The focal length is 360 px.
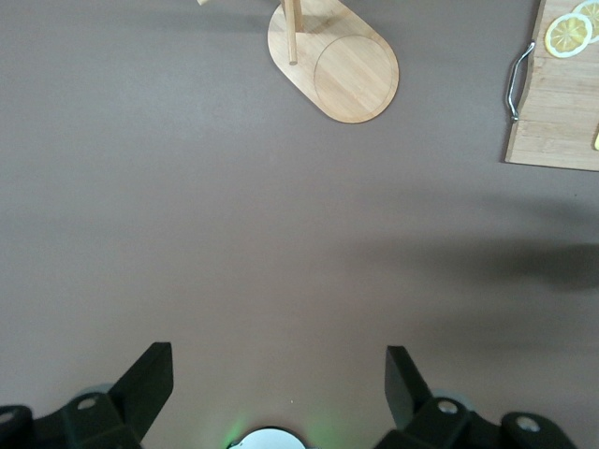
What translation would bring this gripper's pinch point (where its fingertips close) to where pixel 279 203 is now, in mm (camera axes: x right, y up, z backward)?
(-28, 104, -448)

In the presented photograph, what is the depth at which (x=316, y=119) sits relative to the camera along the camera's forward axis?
0.578m

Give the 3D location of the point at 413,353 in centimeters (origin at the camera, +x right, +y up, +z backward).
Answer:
(20.5, -23.1, -66.8)

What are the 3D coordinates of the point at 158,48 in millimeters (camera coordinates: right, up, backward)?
(-224, 282, -562)

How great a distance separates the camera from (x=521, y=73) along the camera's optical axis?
54.6 cm

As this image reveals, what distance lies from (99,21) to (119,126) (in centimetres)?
15.7

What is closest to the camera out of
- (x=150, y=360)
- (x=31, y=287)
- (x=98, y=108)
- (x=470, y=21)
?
(x=150, y=360)

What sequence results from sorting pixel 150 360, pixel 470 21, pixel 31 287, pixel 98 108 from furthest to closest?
pixel 31 287
pixel 98 108
pixel 470 21
pixel 150 360

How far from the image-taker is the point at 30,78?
579mm

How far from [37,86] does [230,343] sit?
1.780ft

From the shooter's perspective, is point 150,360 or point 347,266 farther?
point 347,266

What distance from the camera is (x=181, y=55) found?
1.848ft

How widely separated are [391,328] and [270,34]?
21.03 inches

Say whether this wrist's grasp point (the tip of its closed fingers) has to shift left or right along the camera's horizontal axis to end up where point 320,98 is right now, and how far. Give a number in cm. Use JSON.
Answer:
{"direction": "right", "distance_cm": 3.9}

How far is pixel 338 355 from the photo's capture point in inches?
26.60

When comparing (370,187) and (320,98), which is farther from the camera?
(370,187)

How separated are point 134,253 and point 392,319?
1.566ft

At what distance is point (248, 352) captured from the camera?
0.681 meters

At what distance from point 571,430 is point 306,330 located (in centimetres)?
54.8

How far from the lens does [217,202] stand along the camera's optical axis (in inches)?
24.26

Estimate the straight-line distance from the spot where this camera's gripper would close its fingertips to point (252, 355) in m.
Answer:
0.555

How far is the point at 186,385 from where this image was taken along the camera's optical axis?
70.4cm

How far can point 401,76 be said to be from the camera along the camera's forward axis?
0.558 metres

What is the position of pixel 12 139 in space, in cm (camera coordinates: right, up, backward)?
(-48.6, 14.9, -60.4)

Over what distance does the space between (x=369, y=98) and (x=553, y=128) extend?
0.286 metres

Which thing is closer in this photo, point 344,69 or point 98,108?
point 344,69

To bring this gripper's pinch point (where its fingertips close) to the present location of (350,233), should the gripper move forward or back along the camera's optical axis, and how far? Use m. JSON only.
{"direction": "forward", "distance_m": 0.455}
